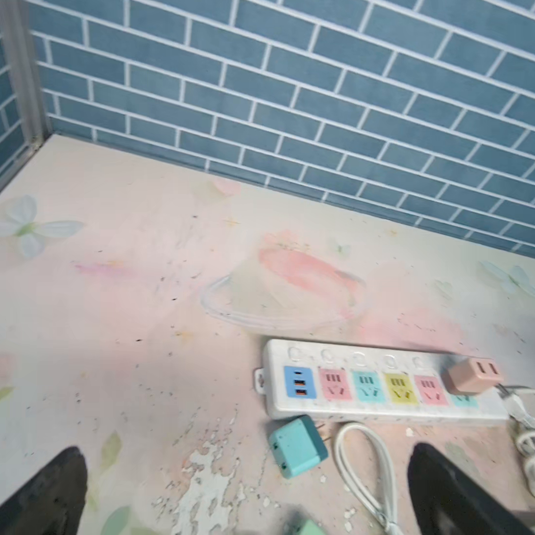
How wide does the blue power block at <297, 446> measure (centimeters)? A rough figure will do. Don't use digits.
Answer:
Five centimetres.
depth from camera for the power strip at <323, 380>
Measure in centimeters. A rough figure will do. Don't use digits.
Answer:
Thirty-seven centimetres.
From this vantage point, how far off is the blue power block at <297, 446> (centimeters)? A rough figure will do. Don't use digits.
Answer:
Thirty-two centimetres.
